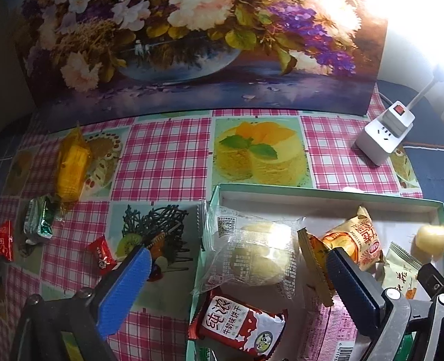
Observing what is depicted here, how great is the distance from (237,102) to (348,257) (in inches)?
9.76

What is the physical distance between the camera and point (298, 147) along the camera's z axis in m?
0.25

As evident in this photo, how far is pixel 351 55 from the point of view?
203mm

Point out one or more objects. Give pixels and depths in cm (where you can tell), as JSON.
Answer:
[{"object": "shallow green-rimmed box", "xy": [320, 192], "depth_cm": 19.2}, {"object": "yellow jelly cup", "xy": [431, 239]}, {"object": "red milk-biscuit pack", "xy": [238, 326], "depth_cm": 14.4}, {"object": "green pack", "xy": [39, 222]}, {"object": "pink pack", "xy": [320, 347], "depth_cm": 11.6}, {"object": "flower painting", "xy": [198, 20], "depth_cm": 19.9}]

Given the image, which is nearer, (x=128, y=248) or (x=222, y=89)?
(x=128, y=248)

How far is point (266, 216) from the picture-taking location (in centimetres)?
21.2

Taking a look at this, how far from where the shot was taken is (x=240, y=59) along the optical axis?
23.4 cm

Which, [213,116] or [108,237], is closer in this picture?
[108,237]

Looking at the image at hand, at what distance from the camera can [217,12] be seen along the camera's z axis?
0.625 ft

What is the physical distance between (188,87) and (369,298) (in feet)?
0.95

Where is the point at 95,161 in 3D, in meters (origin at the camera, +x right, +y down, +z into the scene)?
(-0.186, -0.027, 0.275)

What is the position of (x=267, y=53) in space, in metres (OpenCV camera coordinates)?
(0.053, -0.155, 0.225)

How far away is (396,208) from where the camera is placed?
185mm

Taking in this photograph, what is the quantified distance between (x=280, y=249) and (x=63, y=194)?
10.07 inches

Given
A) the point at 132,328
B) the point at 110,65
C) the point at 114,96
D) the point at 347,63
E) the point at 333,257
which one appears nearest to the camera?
the point at 333,257

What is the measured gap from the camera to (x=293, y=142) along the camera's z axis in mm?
253

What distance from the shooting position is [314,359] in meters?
0.11

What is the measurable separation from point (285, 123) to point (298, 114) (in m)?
0.03
